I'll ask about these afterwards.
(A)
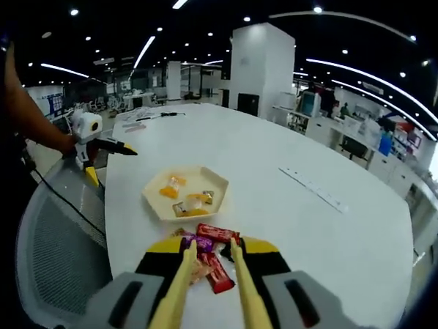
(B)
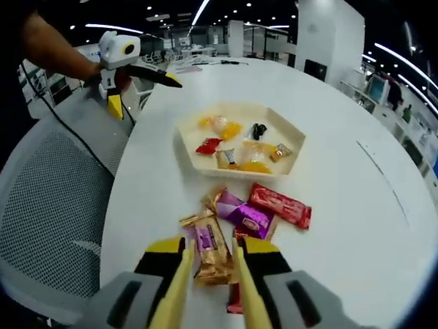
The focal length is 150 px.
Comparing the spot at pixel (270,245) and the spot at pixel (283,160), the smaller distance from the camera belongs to the spot at pixel (270,245).
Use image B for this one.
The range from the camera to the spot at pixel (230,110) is 32.2 centimeters.
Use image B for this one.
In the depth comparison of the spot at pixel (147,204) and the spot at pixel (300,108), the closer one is the spot at pixel (147,204).
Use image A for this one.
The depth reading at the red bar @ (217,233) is 27.7 centimeters.
